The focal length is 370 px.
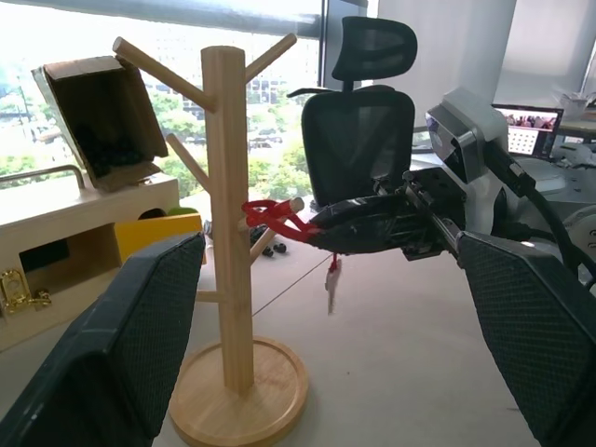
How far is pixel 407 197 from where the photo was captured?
24.6 cm

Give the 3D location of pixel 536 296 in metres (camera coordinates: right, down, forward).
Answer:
(0.047, 0.014, 0.071)

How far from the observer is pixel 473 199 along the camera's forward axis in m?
0.24

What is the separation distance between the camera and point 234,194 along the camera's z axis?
0.24 meters

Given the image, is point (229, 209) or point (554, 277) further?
point (229, 209)

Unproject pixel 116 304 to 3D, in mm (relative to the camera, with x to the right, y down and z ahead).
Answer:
(-32, 14, 64)

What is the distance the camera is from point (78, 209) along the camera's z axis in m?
0.43

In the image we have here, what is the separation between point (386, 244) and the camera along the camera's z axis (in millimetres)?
254

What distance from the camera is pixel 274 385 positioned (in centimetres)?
33.9

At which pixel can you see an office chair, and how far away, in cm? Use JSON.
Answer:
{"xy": [358, 130], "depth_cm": 107.0}

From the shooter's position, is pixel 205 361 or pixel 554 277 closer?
pixel 554 277

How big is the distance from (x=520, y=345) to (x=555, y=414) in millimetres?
13

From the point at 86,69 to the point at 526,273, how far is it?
0.49 m

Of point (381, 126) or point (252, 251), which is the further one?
point (381, 126)

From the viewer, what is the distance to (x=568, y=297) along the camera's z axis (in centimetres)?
6.6

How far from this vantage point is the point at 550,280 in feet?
0.23

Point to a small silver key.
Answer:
[331, 282]

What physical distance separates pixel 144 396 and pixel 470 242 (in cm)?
8.2

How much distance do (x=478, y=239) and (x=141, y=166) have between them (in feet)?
1.69
